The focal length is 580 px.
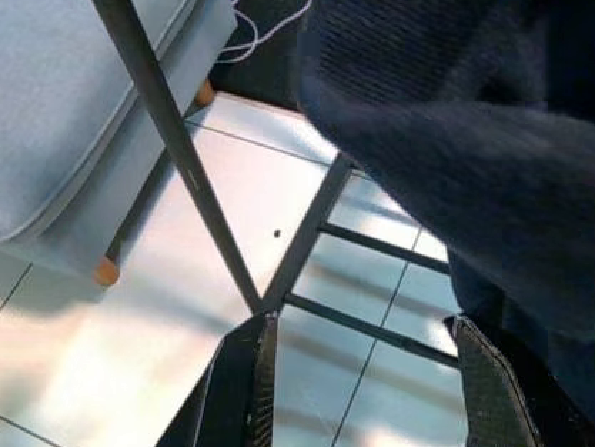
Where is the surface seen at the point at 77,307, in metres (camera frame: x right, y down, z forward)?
(-0.341, 0.131, 0.899)

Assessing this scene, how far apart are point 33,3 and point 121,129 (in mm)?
167

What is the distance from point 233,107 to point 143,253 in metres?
0.311

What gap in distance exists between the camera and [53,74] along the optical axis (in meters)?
0.636

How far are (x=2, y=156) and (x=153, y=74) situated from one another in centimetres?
33.1

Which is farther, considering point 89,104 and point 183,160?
point 89,104

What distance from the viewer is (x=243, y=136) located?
1015 mm

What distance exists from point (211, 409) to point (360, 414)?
731mm

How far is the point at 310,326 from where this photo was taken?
2.764 feet

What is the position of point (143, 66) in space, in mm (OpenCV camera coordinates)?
(-89, -90, 340)

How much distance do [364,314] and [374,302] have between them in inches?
0.99

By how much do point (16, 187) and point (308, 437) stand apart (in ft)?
1.549

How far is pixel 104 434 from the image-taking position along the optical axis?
31.78 inches

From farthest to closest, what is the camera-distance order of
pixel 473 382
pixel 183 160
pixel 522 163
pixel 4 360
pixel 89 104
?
pixel 4 360 → pixel 89 104 → pixel 183 160 → pixel 473 382 → pixel 522 163

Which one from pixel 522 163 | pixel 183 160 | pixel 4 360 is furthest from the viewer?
pixel 4 360

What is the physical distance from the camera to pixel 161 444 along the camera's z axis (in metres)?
0.076

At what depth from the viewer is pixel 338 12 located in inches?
3.22

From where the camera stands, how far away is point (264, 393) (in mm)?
90

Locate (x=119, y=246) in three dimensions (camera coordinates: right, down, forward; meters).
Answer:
(-0.287, 0.037, 0.935)

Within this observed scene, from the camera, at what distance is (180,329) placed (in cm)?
86.2

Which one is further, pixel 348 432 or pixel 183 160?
pixel 348 432

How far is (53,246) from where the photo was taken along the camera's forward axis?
2.220 feet

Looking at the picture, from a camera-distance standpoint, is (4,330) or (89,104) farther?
(4,330)
